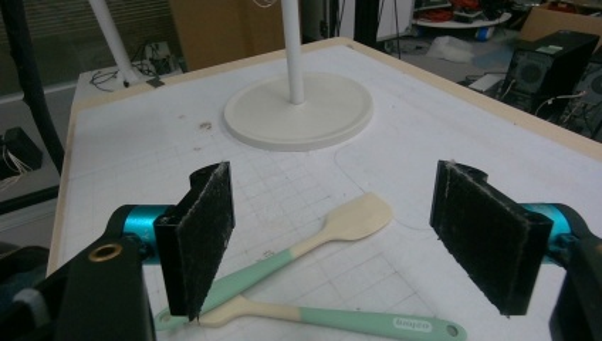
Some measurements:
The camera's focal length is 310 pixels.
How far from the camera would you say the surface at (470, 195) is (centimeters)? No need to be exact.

It's 8 centimeters away.

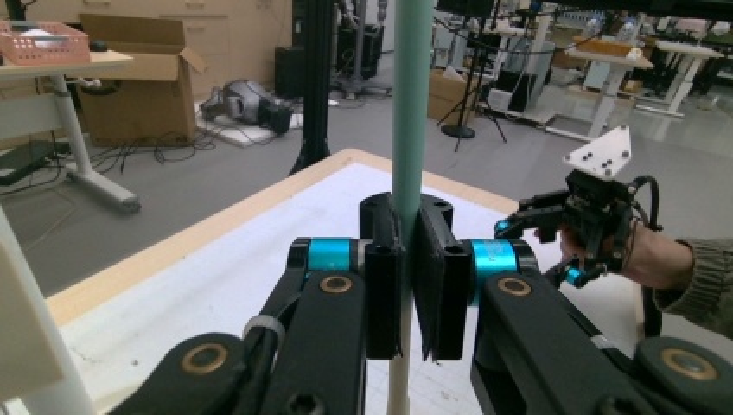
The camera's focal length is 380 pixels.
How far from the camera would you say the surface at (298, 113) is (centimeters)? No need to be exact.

It's 290 centimeters away.

